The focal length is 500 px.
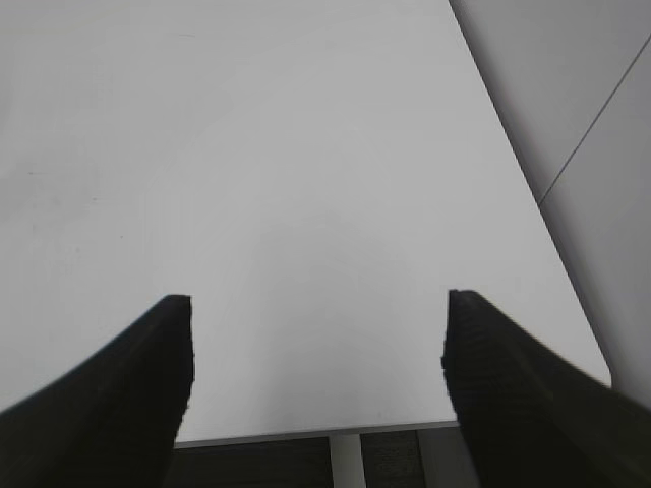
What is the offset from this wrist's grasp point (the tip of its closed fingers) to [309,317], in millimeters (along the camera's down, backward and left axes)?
(46, -267, 13)

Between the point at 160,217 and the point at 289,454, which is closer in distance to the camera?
the point at 160,217

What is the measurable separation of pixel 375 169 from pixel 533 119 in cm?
17.3

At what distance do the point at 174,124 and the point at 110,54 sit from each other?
0.437 ft

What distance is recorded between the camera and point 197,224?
0.430 metres

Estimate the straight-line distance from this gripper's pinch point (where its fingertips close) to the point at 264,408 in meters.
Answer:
0.250

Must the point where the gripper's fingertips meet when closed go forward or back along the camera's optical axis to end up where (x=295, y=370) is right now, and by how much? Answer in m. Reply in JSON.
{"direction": "forward", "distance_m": 0.242}

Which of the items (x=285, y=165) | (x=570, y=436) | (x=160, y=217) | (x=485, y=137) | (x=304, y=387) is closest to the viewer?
(x=570, y=436)

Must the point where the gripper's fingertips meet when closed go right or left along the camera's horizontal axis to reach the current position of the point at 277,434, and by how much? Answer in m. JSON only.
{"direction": "left", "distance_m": 0.033}

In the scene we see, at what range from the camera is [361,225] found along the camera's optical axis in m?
0.445

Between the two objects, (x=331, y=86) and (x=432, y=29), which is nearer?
(x=331, y=86)

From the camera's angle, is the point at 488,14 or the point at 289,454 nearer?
the point at 488,14

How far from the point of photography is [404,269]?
422 millimetres

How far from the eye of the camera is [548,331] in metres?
0.402

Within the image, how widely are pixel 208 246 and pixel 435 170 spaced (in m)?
0.232

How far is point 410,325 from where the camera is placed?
393 mm

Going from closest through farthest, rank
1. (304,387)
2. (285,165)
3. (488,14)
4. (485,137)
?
(304,387), (285,165), (485,137), (488,14)

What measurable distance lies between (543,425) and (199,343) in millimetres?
325

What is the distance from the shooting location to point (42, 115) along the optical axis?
487 mm

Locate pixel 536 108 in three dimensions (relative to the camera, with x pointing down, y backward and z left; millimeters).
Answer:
(-118, -506, -210)

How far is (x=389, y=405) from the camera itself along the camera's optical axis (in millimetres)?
356

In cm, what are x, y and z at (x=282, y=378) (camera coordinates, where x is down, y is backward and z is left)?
(11.0, -35.9, 3.3)

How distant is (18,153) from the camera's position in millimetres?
457

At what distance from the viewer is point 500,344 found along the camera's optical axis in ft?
0.302

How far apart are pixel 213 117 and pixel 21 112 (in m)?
0.181

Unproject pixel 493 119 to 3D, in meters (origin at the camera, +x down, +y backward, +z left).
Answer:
(-0.116, -0.546, -0.181)

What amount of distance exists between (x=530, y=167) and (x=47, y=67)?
516 mm
